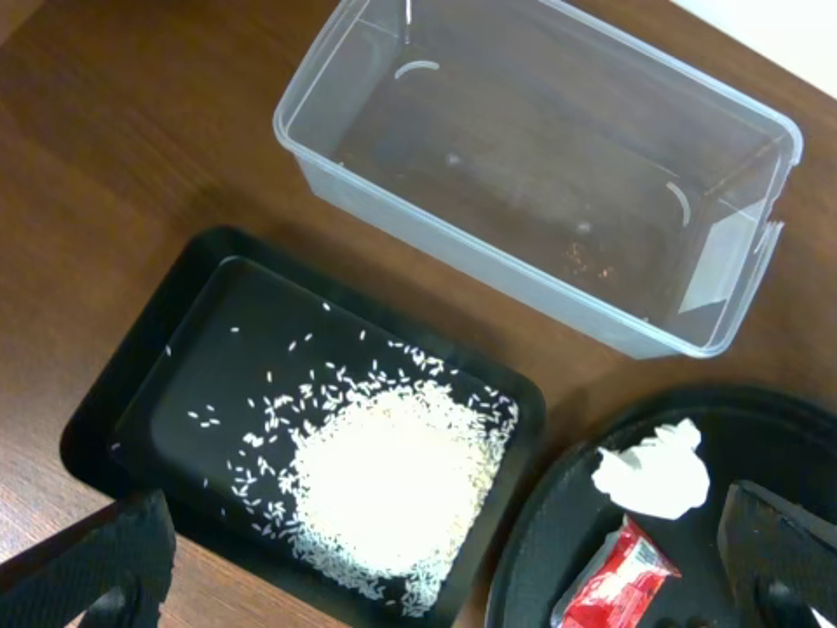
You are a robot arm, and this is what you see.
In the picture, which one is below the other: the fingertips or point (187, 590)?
point (187, 590)

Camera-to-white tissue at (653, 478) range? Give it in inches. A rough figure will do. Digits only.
15

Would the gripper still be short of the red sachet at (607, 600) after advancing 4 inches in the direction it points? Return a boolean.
true

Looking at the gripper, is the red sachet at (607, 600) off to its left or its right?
right

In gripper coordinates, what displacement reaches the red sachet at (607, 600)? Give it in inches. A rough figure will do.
right: 4, then down: 11, then forward: 7

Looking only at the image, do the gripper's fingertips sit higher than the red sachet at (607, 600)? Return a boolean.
true

